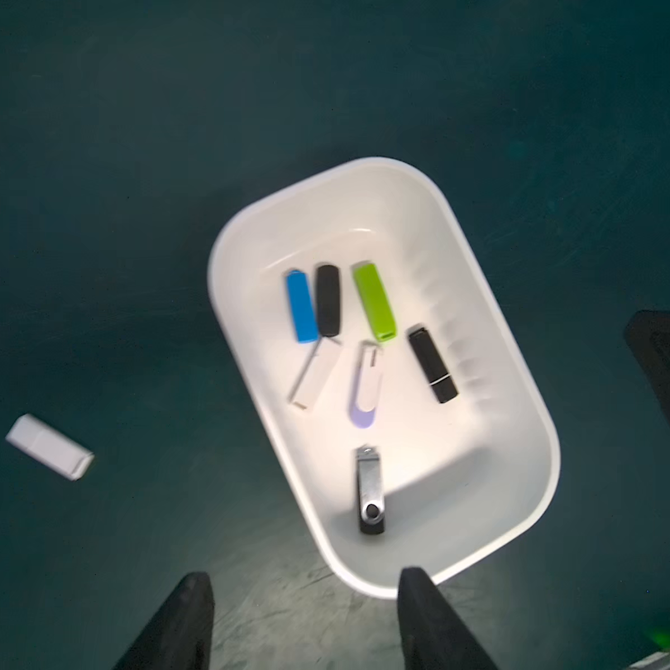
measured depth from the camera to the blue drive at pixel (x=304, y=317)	0.28 metres
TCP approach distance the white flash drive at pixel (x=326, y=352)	0.19 metres
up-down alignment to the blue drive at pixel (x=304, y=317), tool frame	0.02 metres down
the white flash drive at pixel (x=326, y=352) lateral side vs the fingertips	right
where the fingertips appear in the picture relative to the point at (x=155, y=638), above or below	above
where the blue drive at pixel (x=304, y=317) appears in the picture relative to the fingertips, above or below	above
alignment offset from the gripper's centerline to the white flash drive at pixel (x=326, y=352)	0.01 metres right, 0.04 metres down
